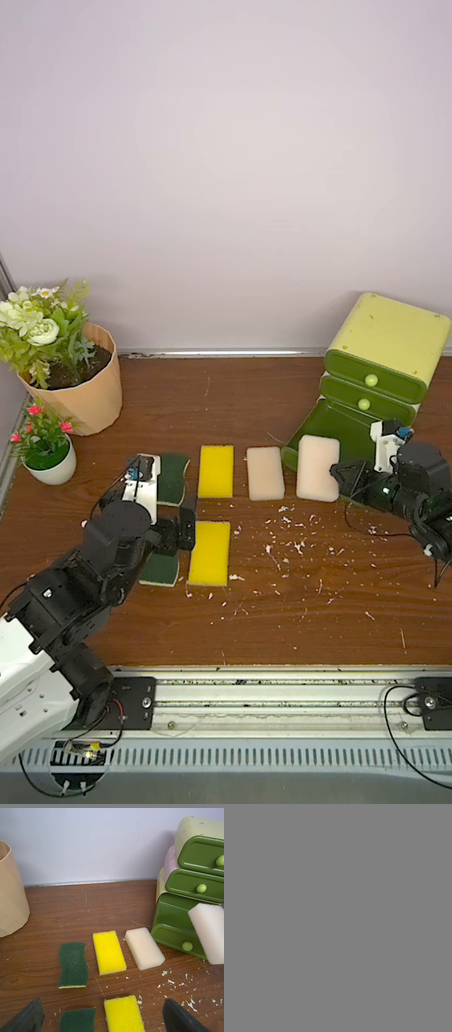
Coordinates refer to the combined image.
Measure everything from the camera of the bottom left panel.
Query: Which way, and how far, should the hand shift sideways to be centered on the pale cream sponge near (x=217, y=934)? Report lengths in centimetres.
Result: For the pale cream sponge near (x=217, y=934): 21.8 cm right.
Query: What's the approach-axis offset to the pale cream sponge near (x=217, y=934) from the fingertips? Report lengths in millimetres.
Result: 144 mm.
